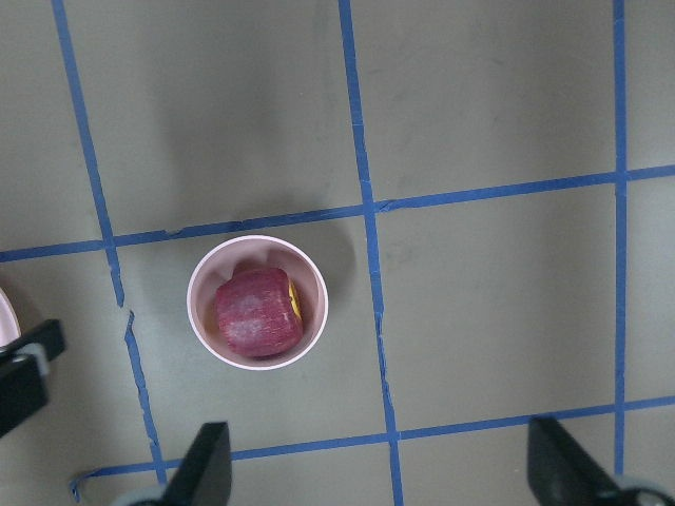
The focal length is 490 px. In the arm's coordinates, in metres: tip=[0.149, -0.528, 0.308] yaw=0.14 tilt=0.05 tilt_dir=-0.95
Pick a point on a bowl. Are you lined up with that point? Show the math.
Bowl: at (237, 255)
Going straight down, the gripper lands at: (347, 267)
Gap right in the picture ≈ -0.102 m
Gap up in the picture ≈ 0.014 m
Picture right, in the arm's axes = (cos(yaw), sin(yaw)) = (cos(0.14), sin(0.14)) = (0.990, 0.140)
Picture up, in the arm's axes = (-sin(yaw), cos(yaw)) = (-0.140, 0.990)
Move = gap right × picture right + gap up × picture up = -0.102 × (0.990, 0.140) + 0.014 × (-0.140, 0.990) = (-0.103, 0.000) m
Target = tip + move = (0.149, -0.528) + (-0.103, 0.000) = (0.046, -0.528) m
Distance to move = √((-0.103)² + 0.000²) = 0.103 m
Lined up (within 0.02 m)? 0.103 ≥ 0.02, so no
